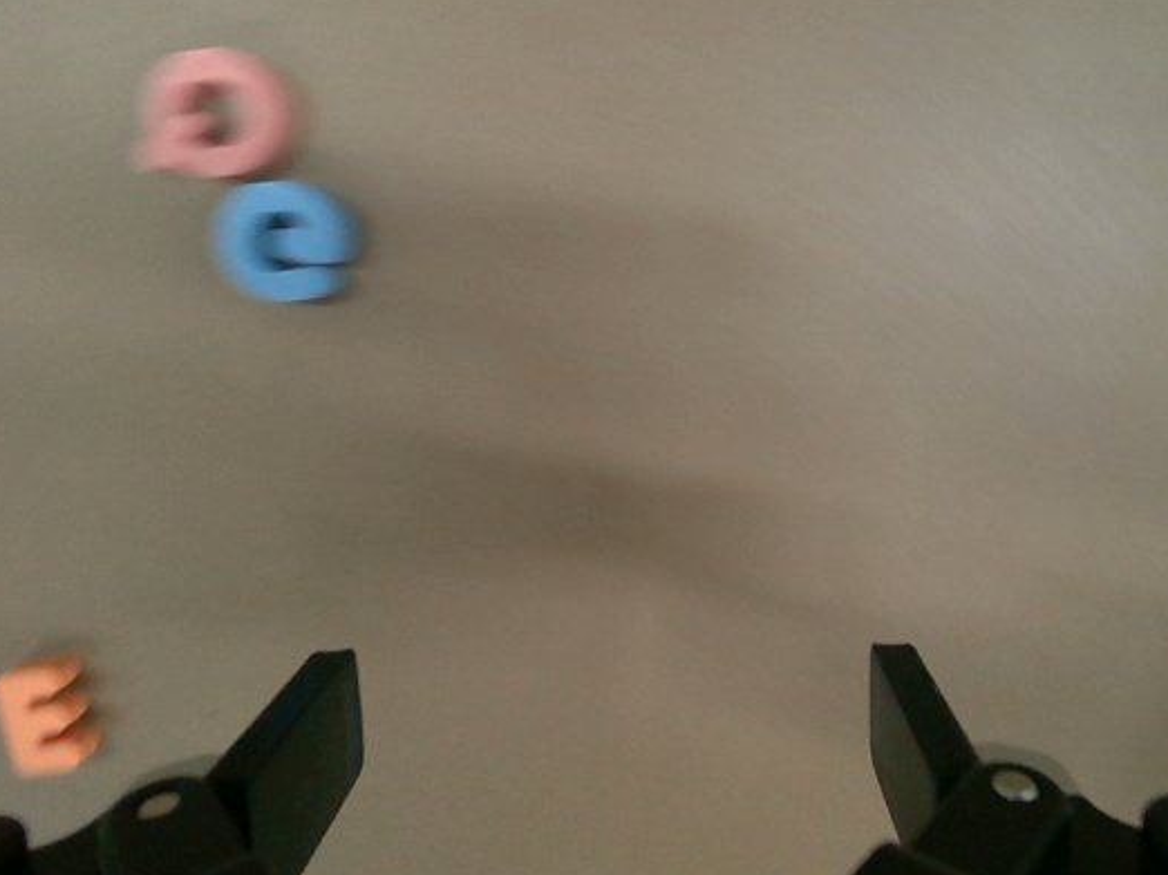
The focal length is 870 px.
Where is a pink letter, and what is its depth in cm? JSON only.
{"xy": [182, 142], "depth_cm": 22.3}
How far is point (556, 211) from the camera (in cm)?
22.8
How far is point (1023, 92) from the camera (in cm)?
21.8
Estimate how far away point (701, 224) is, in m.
0.227
